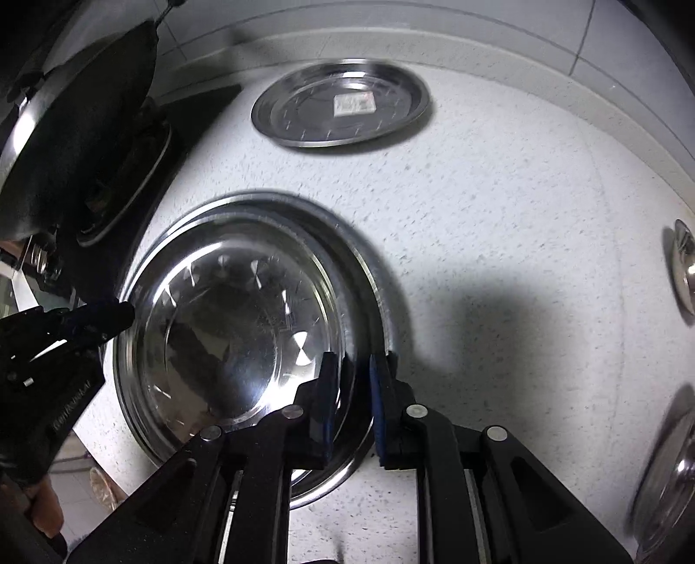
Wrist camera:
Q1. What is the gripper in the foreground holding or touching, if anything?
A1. The rim of a round metal dish

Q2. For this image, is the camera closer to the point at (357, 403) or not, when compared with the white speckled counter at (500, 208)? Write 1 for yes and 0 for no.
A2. 1

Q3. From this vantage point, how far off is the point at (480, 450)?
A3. roughly 6.2 centimeters

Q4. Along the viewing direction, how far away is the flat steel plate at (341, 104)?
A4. roughly 20.6 centimeters

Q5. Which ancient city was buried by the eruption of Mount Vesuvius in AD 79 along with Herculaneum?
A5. Pompeii was buried in that eruption along with Herculaneum.

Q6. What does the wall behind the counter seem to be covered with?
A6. It seems to be covered with light-coloured tiles.

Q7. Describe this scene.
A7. A black gripper reaches over a kitchen counter toward large, round, shiny dishes stacked on the left. Another shiny dish with a label sits near the back wall, and more shiny items are partly visible at the right edge. A dark wok is at the upper left, and part of a hand and another black device show at the lower left.

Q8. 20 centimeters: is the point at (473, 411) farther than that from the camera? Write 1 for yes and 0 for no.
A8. 0

